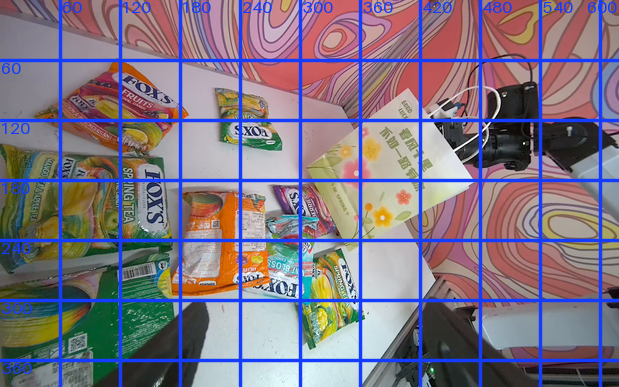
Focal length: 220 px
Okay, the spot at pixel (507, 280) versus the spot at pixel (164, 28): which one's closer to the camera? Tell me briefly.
Should be the spot at pixel (164, 28).
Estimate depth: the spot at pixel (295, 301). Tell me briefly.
362 mm.
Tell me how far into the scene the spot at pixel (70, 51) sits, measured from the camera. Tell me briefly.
355 mm from the camera.
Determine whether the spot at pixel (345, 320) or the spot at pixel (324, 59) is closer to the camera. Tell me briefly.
Going with the spot at pixel (345, 320).
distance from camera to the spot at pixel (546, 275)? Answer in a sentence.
It's about 586 mm away.
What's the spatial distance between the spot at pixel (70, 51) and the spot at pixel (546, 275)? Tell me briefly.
Around 1143 mm, point to point.
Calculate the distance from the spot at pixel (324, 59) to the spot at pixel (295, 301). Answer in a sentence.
The distance is about 681 mm.
